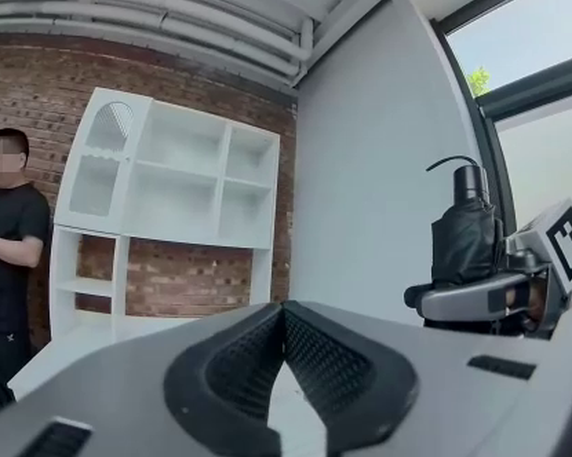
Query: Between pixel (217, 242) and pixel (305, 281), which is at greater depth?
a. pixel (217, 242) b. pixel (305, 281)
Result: b
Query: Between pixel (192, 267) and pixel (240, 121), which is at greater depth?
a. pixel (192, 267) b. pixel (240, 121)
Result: b
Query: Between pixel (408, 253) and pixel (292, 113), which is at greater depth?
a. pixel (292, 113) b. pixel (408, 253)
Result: a
